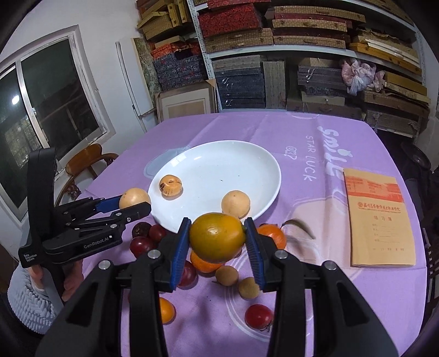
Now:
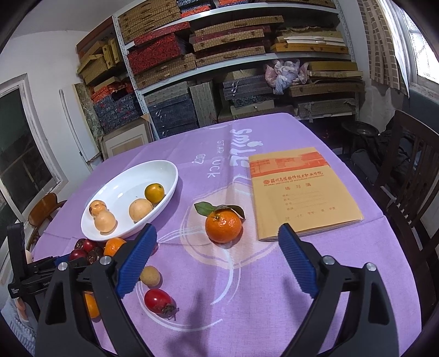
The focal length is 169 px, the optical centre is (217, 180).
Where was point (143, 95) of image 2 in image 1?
[211, 60]
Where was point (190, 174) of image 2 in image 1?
[285, 169]
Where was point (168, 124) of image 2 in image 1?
[233, 94]
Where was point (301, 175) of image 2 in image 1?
[385, 207]
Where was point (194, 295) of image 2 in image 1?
hidden
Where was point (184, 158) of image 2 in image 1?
[273, 146]
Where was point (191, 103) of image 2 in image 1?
[262, 78]
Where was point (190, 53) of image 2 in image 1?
[268, 28]
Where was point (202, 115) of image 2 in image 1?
[271, 93]
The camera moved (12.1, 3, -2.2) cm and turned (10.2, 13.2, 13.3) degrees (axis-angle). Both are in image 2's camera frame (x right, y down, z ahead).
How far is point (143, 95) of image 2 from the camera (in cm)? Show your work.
Match in image 1: (211, 60)
Lens distortion: too large to triangulate
Depth by eye ≈ 124.4 cm
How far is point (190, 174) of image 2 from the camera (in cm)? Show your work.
Match in image 1: (285, 169)
Lens distortion: too large to triangulate
Depth by eye ≈ 38.4 cm
